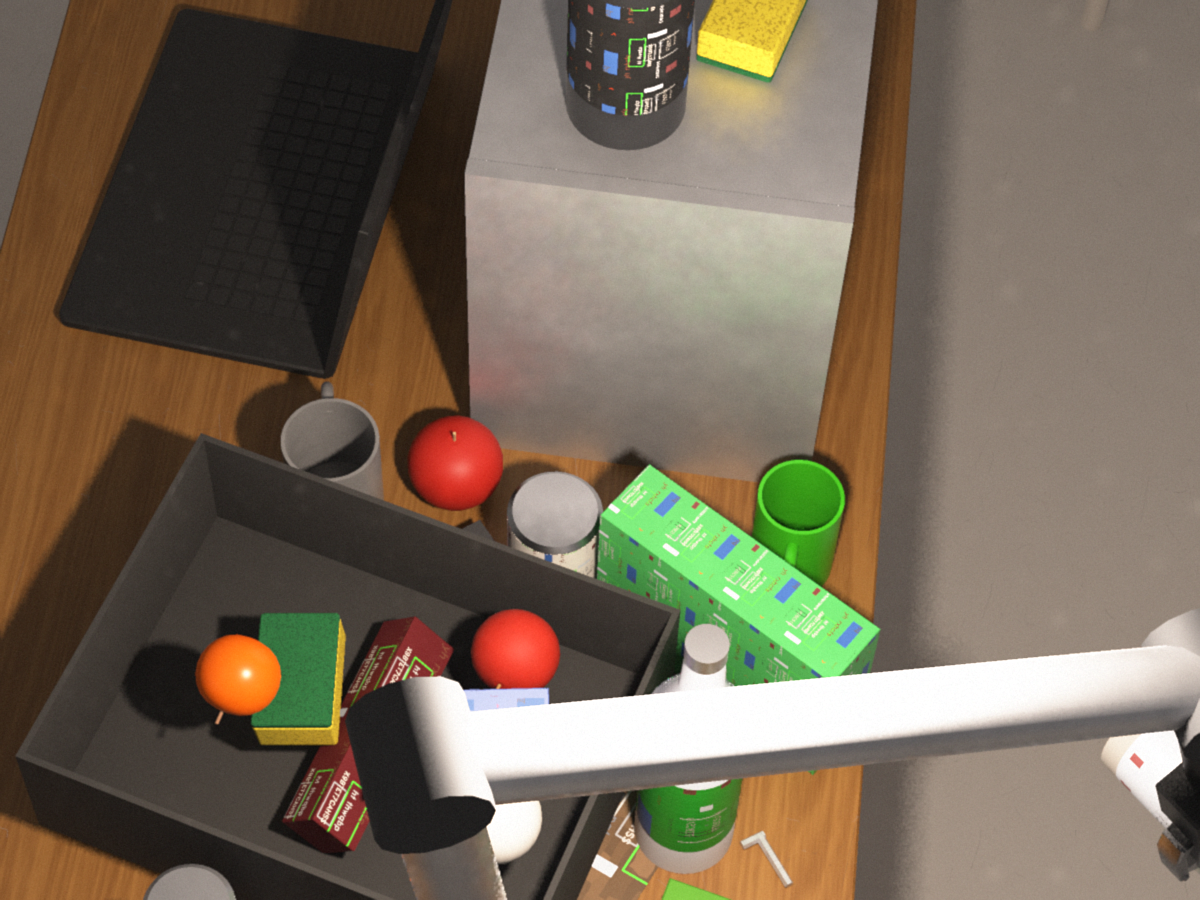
The range from the camera to the hex key near (769, 854) is 2.12 m.
As far as I can tell, the sponge near (303, 679) is 2.10 m from the camera.
Relative to the camera, the laptop near (252, 192) sits at a depth of 2.43 m.
As far as I can tell, the mug near (800, 509) is 2.26 m from the camera.
